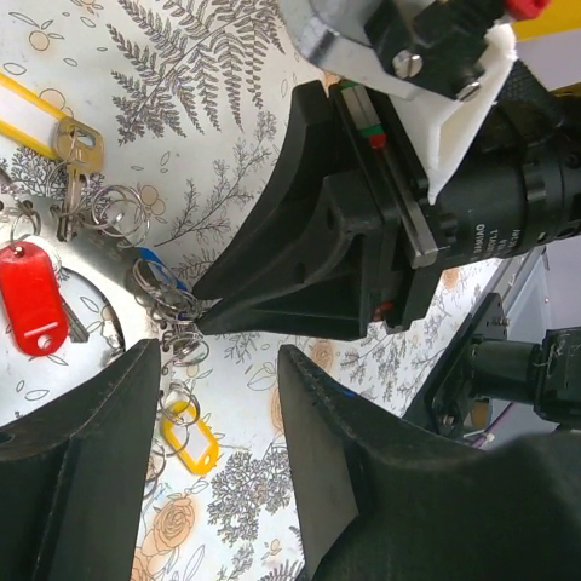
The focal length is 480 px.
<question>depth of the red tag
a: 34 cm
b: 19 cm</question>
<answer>b</answer>
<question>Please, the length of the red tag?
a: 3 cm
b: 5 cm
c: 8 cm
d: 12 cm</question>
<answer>b</answer>
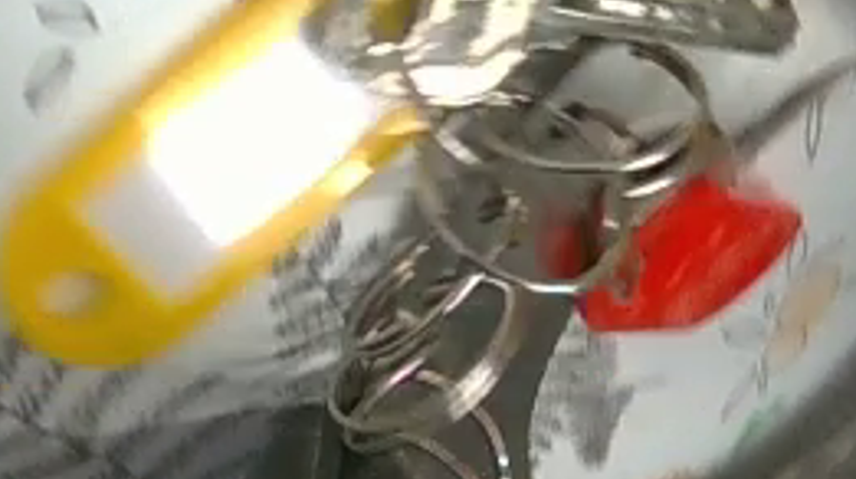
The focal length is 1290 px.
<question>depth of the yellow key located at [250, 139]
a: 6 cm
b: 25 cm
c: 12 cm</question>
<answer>c</answer>
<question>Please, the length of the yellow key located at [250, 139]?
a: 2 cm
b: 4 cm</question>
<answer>b</answer>
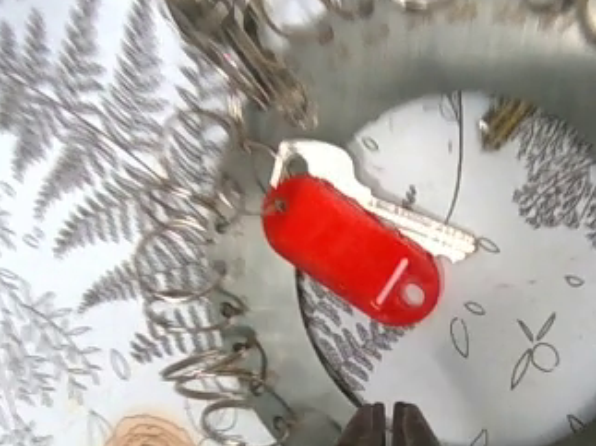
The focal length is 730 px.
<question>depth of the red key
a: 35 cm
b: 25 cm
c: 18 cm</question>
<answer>c</answer>
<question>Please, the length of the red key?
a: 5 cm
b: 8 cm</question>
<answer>a</answer>
